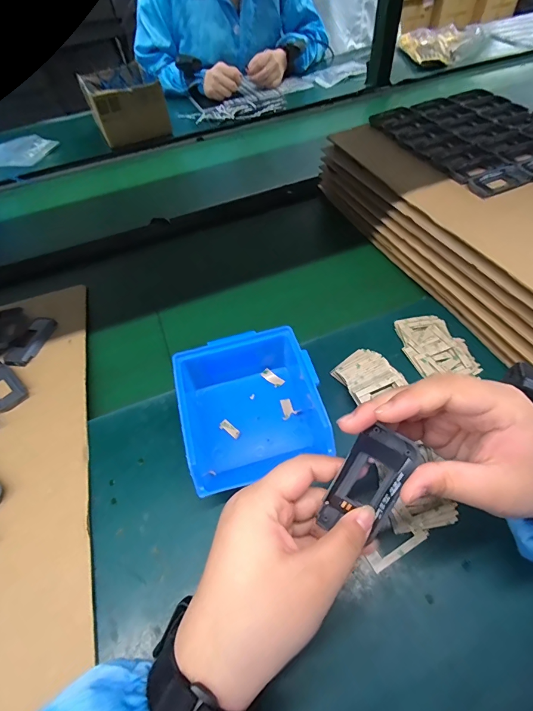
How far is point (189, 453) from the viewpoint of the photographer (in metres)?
0.29

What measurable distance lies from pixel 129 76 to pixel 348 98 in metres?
0.53

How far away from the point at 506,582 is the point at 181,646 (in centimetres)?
25.1

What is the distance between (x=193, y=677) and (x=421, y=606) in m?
0.19

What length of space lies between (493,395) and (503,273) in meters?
0.23

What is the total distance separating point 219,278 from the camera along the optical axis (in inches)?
25.59

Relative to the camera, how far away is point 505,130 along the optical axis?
0.53 meters

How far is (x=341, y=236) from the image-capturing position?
0.66 m

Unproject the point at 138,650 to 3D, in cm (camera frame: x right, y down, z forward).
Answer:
(-9.6, 22.1, 26.7)

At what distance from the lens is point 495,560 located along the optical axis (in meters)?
0.29

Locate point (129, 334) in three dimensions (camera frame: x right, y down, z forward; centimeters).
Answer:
(-17.6, -2.7, 45.7)

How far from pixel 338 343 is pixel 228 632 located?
0.31 meters

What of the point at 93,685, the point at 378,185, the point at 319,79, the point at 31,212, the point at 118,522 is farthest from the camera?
the point at 319,79

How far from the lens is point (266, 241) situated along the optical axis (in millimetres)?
655

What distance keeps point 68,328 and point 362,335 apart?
0.38m

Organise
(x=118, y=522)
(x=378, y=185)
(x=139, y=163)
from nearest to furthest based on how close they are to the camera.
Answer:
(x=118, y=522) < (x=378, y=185) < (x=139, y=163)

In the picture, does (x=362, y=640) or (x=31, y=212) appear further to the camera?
(x=31, y=212)

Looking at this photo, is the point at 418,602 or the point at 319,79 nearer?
the point at 418,602

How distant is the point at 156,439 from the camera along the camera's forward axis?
0.36m

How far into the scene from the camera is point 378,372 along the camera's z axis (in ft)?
1.23

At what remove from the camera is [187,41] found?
0.98 metres

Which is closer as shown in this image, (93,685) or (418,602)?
(93,685)

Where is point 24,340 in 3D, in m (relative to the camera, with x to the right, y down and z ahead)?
(-0.302, -0.019, 0.444)
